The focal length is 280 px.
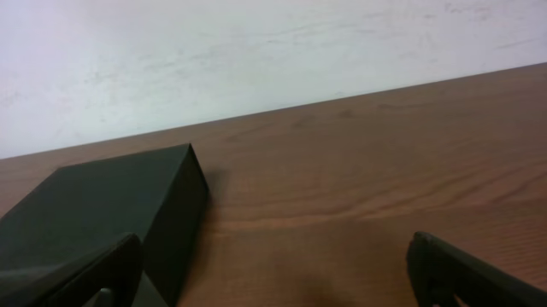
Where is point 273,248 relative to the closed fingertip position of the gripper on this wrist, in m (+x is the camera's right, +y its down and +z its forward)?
(0.002, 0.070, 0.206)

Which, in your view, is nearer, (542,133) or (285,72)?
(542,133)

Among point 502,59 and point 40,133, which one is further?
point 40,133

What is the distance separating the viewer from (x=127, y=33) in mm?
553

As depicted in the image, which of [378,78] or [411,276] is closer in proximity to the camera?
[411,276]

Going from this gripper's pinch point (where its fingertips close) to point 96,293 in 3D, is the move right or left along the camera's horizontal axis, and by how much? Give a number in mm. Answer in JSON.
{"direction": "left", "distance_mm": 46}

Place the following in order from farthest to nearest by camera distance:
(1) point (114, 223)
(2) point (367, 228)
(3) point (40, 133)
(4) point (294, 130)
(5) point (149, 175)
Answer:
1. (3) point (40, 133)
2. (4) point (294, 130)
3. (5) point (149, 175)
4. (2) point (367, 228)
5. (1) point (114, 223)

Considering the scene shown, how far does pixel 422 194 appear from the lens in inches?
12.63

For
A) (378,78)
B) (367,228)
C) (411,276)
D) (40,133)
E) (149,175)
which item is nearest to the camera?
(411,276)

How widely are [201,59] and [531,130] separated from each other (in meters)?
0.561

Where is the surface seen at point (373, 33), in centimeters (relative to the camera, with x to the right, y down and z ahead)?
(19.7, -22.8, 52.8)

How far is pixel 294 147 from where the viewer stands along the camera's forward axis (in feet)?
1.534

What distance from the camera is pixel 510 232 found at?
0.849 feet

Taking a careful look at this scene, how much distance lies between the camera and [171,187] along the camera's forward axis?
0.976 ft

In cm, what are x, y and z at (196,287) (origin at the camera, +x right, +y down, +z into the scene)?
(-7.6, 13.7, 27.9)

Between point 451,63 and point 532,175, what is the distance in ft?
1.057

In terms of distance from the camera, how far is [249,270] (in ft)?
0.930

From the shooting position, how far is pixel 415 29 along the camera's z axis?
0.521 meters

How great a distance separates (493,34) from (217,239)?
61.6cm

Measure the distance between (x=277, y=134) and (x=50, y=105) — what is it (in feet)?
1.806

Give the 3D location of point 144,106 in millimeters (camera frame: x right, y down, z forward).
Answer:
(-291, -106, 632)

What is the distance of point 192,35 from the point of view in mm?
547

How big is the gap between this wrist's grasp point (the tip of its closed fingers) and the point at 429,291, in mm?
50

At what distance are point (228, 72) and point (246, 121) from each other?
108 mm

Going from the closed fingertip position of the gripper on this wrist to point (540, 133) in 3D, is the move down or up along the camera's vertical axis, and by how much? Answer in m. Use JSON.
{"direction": "up", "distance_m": 0.060}

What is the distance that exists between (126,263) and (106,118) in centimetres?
67.7

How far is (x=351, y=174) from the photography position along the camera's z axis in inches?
14.90
